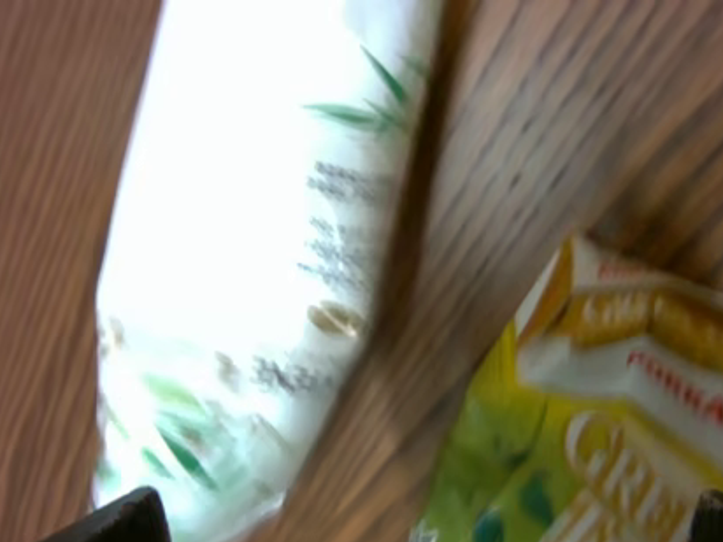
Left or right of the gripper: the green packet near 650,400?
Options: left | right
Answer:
right
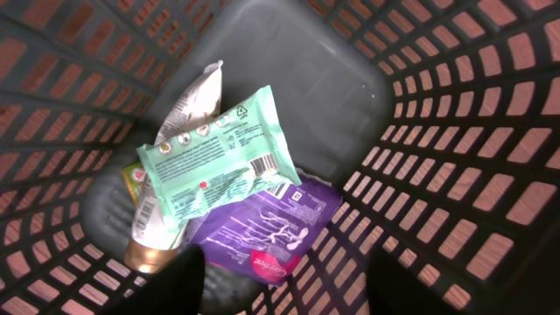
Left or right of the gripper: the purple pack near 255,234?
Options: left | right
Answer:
left
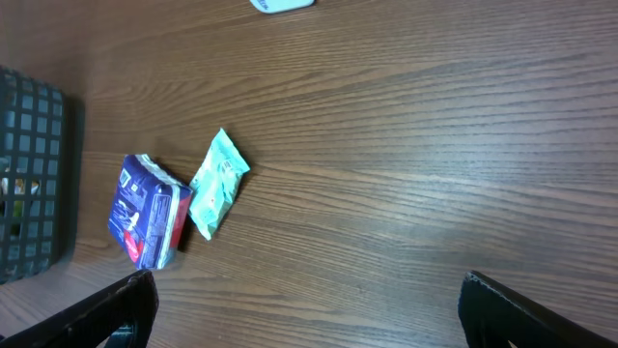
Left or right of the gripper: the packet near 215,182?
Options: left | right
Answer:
left
